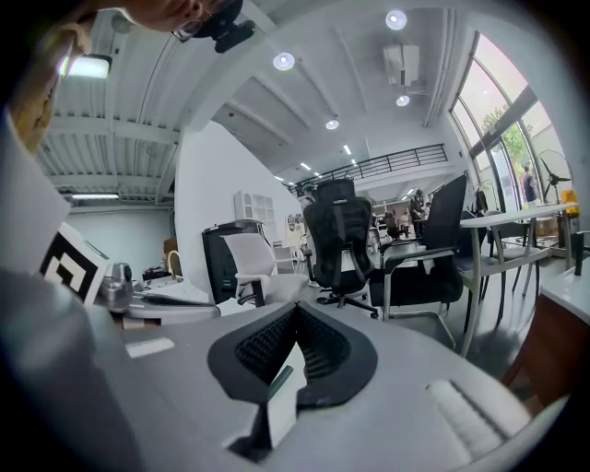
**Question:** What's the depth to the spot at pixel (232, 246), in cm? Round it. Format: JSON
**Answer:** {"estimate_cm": 102}

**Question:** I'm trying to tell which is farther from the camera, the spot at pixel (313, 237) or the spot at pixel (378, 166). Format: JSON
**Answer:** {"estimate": "spot at pixel (378, 166)"}

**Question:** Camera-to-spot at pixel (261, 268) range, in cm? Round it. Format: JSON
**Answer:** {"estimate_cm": 119}

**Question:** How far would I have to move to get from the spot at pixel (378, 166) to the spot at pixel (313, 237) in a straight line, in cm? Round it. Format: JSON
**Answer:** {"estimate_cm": 516}

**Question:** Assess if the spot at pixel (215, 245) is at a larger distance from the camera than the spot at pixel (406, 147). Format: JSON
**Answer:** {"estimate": false}

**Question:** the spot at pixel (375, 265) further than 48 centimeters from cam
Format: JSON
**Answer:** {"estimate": true}

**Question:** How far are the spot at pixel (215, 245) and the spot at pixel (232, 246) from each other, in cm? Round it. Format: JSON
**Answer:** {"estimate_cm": 45}

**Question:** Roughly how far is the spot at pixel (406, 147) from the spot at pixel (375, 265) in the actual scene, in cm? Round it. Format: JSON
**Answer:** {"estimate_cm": 564}

